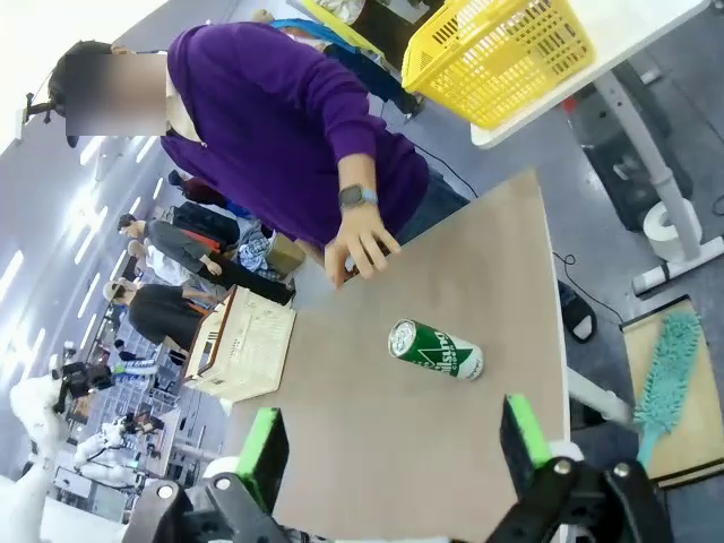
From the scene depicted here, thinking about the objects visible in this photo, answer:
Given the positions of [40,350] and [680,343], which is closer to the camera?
[680,343]

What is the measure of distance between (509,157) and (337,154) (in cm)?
166.3

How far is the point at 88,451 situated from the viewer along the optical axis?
2602mm

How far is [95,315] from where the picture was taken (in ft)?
16.384

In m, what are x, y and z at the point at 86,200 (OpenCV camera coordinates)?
(-3.322, -0.948, 4.035)

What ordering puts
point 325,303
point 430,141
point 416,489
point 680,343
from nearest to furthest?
point 416,489
point 680,343
point 325,303
point 430,141

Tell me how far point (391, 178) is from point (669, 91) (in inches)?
56.48

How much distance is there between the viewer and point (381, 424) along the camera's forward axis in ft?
2.214

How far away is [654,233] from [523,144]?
1086mm

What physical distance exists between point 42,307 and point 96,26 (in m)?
3.257

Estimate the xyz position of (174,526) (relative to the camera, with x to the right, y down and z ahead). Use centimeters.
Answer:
(-4.5, 5.9, 7.8)

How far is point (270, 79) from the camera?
2.398 feet

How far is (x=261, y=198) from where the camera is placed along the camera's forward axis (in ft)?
3.094

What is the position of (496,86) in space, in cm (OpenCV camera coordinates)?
(23.9, -34.9, 65.1)

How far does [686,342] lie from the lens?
71.8cm

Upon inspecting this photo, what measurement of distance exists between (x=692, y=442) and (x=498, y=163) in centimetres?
180.3

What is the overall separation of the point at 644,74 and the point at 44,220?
4756 millimetres

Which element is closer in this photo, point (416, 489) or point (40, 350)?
point (416, 489)

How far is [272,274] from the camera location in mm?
3913

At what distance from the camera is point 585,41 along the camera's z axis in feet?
1.706

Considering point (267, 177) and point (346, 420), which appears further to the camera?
point (267, 177)

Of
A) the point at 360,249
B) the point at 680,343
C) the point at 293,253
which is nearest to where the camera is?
the point at 360,249

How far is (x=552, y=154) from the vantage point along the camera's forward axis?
181.7 cm
